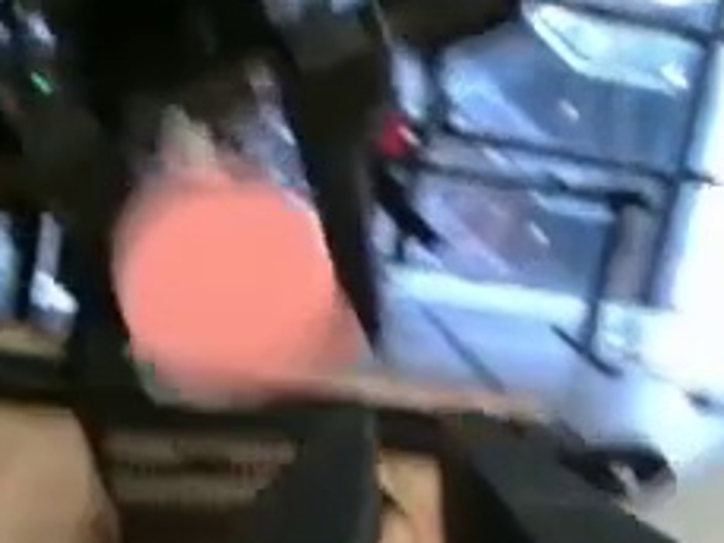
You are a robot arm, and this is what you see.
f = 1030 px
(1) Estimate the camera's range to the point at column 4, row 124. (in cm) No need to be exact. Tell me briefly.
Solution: About 28 cm.
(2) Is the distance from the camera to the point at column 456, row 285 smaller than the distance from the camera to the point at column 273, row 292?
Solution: no
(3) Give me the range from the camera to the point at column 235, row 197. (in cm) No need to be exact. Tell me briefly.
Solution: Roughly 21 cm from the viewpoint.
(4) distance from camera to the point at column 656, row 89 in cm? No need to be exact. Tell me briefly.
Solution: 426 cm from the camera.
